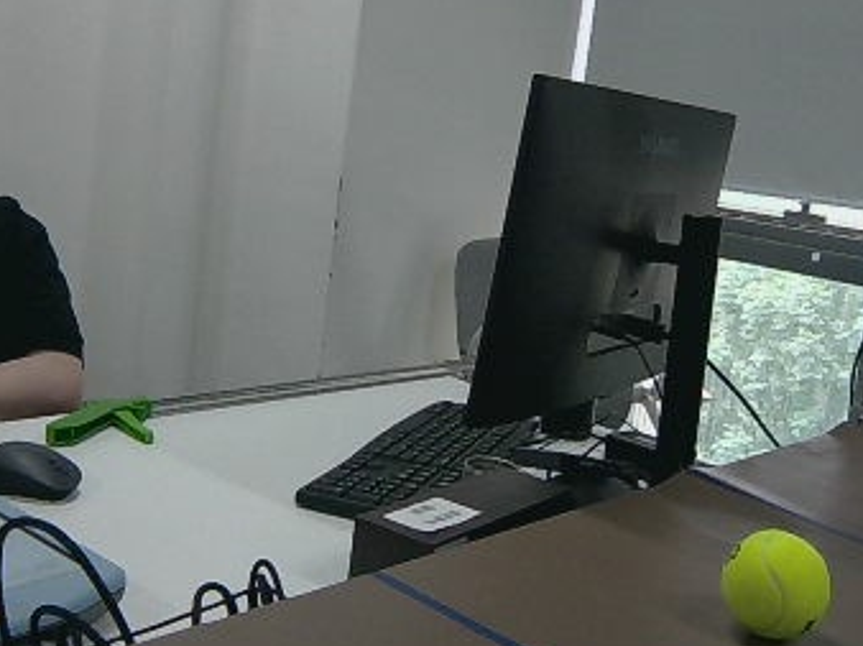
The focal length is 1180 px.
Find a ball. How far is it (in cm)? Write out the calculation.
Pixel: (772, 583)
Edge pixels: (739, 622), (813, 548)
Size in the image = sqrt((813 - 739)^2 + (622 - 548)^2) = 105 px
Actual size: about 6.7 cm
Distance = focal length * actual size / size in the image = 1180 * 6.7 / 105 = 75.3 cm
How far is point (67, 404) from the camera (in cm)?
150.7
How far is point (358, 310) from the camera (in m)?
2.515
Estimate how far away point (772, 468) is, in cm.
114.7
